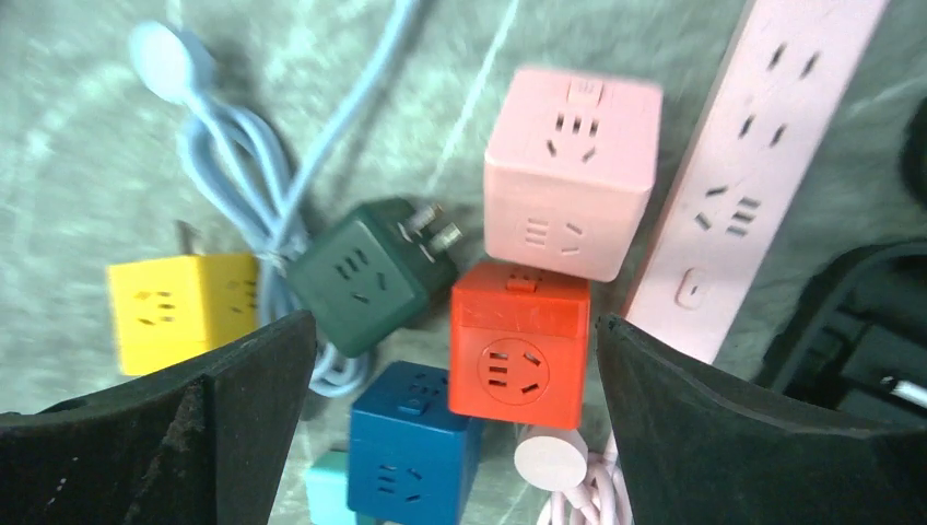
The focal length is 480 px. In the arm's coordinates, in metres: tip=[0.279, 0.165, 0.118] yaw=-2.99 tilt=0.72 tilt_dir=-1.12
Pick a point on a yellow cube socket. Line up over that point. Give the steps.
Yellow cube socket: at (182, 298)
Where the gripper would land: (501, 269)
Error right in the picture ≈ -0.154 m
Error up in the picture ≈ -0.016 m
Picture right, in the arm's axes = (cos(yaw), sin(yaw)) = (cos(-2.99), sin(-2.99)) = (-0.989, -0.151)
Picture up, in the arm's axes = (-sin(yaw), cos(yaw)) = (0.151, -0.989)
Move = error right · picture right + error up · picture up = -0.154 · (-0.989, -0.151) + (-0.016) · (0.151, -0.989) = (0.150, 0.039) m
Target = tip + move = (0.279, 0.165) + (0.150, 0.039) = (0.429, 0.204) m
Length of the move = √(0.150² + 0.039²) = 0.155 m
Lined up before the move (within 0.02 m)? 0.155 ≥ 0.02, so no
